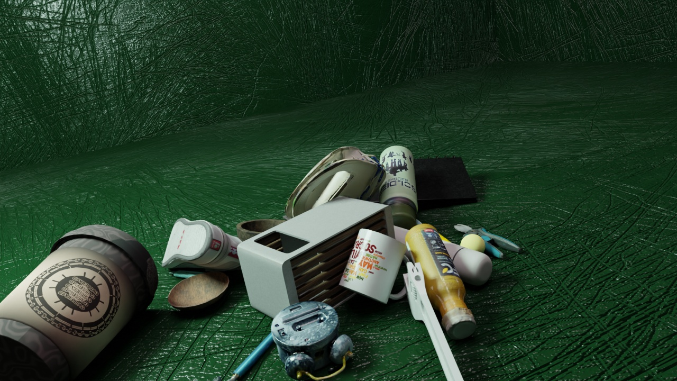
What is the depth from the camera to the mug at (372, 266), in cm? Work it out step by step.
Opposite edges: (345, 268), (405, 291)
True size across the line of sight ≈ 9.6 cm
Size in pixels = √((405 − 345)² + (291 − 268)²) = 64 px
Focal length ≈ 490 px
Depth = focal length × true size ÷ size in pixels = 490 × 9.6 ÷ 64 = 73.5 cm
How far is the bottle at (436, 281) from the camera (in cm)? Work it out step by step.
Opposite edges: (417, 224), (466, 338)
True size across the line of sight ≈ 17.4 cm
Size in pixels = √((466 − 417)² + (338 − 224)²) = 124 px
Depth = focal length × true size ÷ size in pixels = 490 × 17.4 ÷ 124 = 68.8 cm
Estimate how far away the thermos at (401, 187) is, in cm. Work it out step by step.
Opposite edges: (395, 145), (403, 228)
True size across the line of sight ≈ 17.0 cm
Size in pixels = √((403 − 395)² + (228 − 145)²) = 83 px
Depth = focal length × true size ÷ size in pixels = 490 × 17.0 ÷ 83 = 100.4 cm
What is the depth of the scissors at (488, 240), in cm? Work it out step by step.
Opposite edges: (456, 224), (518, 252)
True size across the line of sight ≈ 12.0 cm
Size in pixels = √((518 − 456)² + (252 − 224)²) = 68 px
Depth = focal length × true size ÷ size in pixels = 490 × 12.0 ÷ 68 = 86.5 cm
